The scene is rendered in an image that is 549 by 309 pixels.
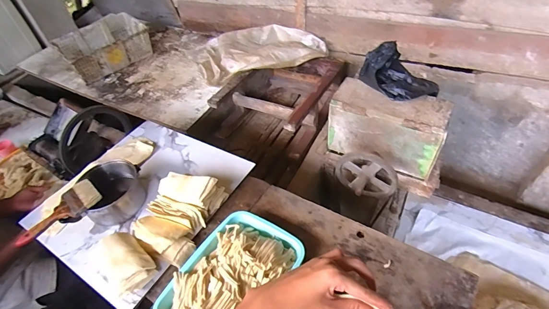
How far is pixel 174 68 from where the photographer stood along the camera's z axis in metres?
1.835

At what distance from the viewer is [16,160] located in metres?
1.385

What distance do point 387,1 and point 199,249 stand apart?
1.405m

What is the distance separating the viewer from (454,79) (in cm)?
157.1

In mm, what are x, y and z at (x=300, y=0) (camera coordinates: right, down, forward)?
(137, -804, 1695)

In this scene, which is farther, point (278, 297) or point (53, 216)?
point (53, 216)

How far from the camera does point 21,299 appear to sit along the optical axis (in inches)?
40.18

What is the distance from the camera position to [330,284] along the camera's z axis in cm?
38.8

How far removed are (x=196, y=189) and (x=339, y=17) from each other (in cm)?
129.6

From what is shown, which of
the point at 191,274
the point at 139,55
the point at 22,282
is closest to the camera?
the point at 191,274

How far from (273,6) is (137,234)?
4.871ft

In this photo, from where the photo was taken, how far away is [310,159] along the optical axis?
4.060 feet

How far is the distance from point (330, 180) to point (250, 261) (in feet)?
2.060

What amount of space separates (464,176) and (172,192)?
176.8 centimetres

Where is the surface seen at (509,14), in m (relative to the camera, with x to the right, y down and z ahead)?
(0.993, -0.590, 1.367)

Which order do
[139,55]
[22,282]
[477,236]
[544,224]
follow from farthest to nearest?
[139,55] → [477,236] → [544,224] → [22,282]

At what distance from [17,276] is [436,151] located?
1.368 meters

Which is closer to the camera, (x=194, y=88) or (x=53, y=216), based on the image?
(x=53, y=216)

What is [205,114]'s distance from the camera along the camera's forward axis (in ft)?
5.028

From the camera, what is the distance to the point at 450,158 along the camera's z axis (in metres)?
1.862

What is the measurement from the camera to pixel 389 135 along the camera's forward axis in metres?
1.021

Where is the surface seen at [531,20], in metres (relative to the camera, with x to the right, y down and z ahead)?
(1.073, -0.558, 1.354)

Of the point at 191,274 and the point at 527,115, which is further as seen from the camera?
the point at 527,115
